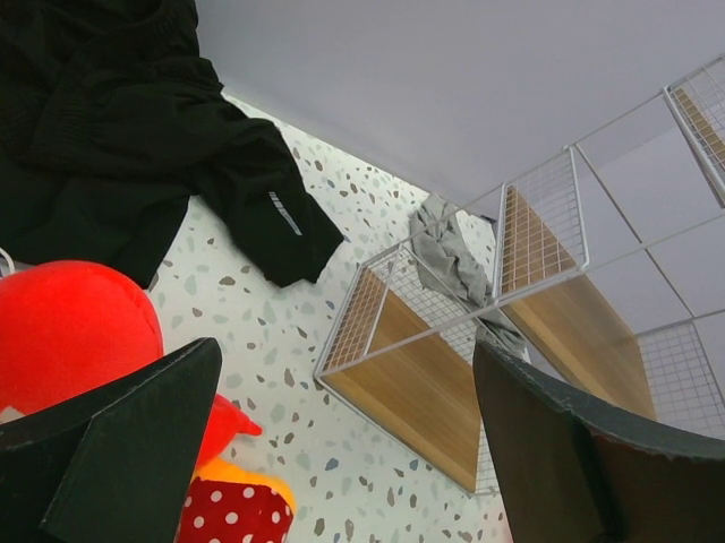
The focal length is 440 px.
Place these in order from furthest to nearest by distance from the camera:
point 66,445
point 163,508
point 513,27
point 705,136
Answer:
point 513,27 > point 705,136 > point 163,508 > point 66,445

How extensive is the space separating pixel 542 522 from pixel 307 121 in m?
0.66

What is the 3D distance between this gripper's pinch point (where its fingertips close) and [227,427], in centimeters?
26.6

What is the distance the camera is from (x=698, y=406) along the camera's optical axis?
0.48m

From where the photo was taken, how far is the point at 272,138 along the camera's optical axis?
1.695ft

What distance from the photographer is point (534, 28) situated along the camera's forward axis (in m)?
0.61

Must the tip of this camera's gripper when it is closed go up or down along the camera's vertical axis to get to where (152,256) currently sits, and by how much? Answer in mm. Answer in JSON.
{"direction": "up", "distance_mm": 42}

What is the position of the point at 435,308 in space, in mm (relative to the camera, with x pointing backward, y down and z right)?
(-735, 55, 109)

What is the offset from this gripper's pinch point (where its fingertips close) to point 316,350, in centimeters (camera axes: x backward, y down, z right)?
(-37.5, 6.4, -5.5)

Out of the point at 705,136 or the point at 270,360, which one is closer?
the point at 705,136

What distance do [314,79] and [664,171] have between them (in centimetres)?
70.3

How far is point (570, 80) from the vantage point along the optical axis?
70.4 centimetres

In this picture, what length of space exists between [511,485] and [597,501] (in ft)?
0.14

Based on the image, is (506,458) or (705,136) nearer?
(506,458)

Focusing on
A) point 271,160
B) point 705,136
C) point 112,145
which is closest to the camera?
point 705,136

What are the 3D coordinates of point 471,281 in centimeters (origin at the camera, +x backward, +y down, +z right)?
(-77.9, 1.1, 18.0)

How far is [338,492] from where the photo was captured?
46.7 centimetres

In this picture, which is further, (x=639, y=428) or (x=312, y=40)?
(x=312, y=40)

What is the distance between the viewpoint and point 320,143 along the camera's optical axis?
0.69 m

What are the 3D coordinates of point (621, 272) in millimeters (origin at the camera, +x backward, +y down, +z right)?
(-876, -6, 503)

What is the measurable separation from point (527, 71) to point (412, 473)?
606 millimetres

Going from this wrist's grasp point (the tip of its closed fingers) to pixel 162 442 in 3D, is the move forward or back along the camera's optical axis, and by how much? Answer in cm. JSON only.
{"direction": "back", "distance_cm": 4.3}

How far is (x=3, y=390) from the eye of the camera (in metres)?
0.25

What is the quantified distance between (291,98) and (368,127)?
0.14 meters

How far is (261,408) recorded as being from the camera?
1.452ft

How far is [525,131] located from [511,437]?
0.79 m

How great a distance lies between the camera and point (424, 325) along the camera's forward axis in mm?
676
